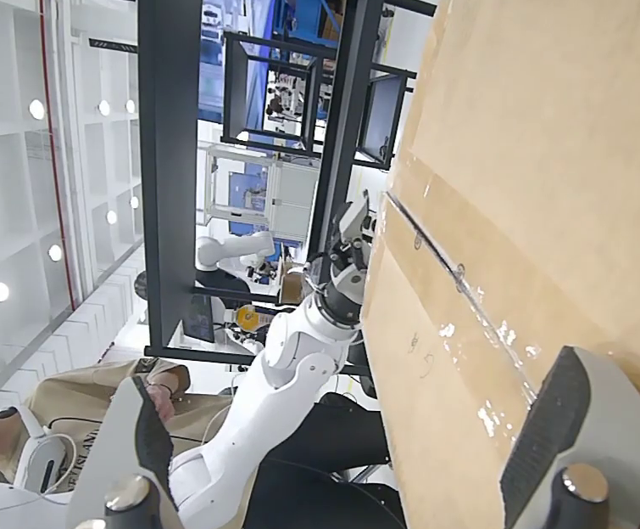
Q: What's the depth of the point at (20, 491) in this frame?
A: Approximately 49.4 centimeters.
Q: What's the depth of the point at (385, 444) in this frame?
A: Approximately 96.5 centimeters.
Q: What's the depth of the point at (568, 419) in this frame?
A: Approximately 7.3 centimeters.
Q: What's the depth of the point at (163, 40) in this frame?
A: Approximately 73.6 centimeters.
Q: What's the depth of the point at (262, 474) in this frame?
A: Approximately 89.9 centimeters.
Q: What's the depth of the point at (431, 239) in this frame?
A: Approximately 21.7 centimeters.
